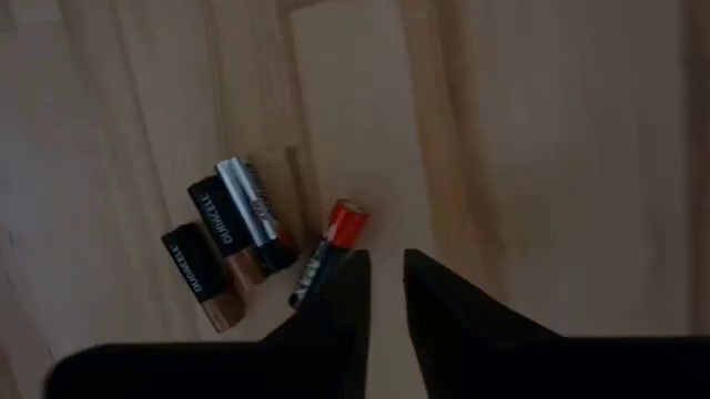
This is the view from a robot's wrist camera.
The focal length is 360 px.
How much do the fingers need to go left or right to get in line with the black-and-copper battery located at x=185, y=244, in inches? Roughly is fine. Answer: Maybe 3 in left.
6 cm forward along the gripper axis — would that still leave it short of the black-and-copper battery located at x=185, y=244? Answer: No.
